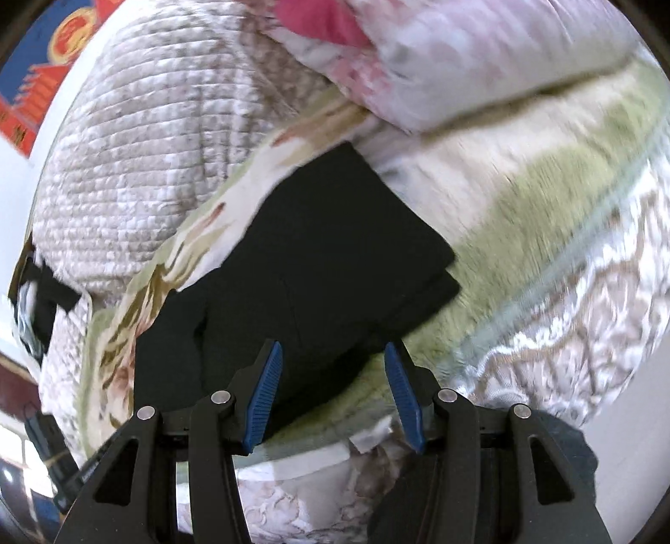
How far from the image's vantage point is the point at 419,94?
0.483 feet

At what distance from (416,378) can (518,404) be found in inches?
1.52

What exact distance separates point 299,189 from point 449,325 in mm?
148

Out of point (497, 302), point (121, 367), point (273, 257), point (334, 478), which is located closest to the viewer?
point (497, 302)

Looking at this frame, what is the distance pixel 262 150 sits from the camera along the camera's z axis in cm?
37.7

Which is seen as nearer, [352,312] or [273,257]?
[352,312]

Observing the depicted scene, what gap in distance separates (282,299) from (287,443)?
102 millimetres

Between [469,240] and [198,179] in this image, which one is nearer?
[469,240]

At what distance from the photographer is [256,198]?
32.5 cm

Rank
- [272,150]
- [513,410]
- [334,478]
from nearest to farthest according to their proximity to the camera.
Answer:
1. [513,410]
2. [334,478]
3. [272,150]

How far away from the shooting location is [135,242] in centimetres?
50.0

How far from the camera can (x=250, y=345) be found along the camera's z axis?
0.180 m

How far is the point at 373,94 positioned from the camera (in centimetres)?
22.8

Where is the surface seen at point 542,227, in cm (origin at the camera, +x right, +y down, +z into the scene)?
(10.9, -2.5, 10.5)

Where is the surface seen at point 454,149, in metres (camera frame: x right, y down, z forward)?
(0.086, -0.088, 0.160)

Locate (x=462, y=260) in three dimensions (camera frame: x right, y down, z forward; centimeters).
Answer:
(7.1, -0.7, 13.4)

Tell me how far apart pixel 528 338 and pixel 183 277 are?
415 millimetres

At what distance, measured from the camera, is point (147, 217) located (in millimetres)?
478

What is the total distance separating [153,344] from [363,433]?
0.297 metres

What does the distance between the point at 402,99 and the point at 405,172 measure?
6.4cm

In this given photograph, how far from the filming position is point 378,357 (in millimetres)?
136

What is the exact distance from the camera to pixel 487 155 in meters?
0.137

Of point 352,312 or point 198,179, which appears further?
point 198,179
